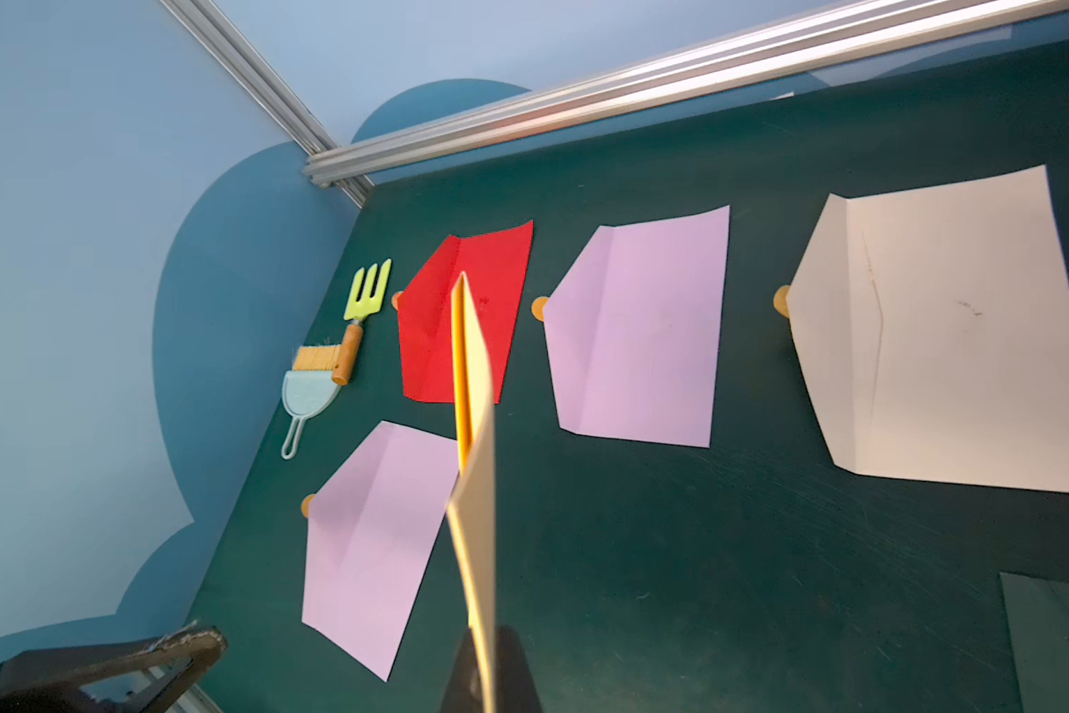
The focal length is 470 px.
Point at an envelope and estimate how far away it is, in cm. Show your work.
Location: (929, 294)
Endpoints: (905, 191), (967, 483)
Apparent size = √((967 − 905)² + (483 − 191)²) = 299 px
Real size ≈ 22.0 cm
Distance = focal length × real size / apparent size = 470 × 22.0 / 299 = 34.6 cm
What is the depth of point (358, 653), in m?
0.466
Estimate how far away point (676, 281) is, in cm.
44.5
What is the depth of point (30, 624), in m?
0.534
